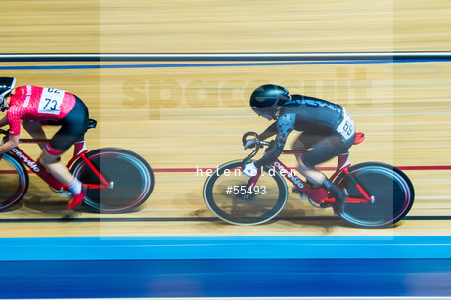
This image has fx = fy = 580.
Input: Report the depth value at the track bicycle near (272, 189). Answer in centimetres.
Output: 450 cm
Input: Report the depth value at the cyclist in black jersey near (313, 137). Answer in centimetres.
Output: 440 cm
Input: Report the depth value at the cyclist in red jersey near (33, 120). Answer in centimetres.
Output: 460 cm
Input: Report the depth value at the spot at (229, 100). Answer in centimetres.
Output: 454 cm
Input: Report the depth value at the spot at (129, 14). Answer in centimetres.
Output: 458 cm
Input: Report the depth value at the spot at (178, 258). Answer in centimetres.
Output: 444 cm
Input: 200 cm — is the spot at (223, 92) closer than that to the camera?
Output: Nope
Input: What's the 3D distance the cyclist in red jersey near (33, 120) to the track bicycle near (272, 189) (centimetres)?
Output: 197 cm
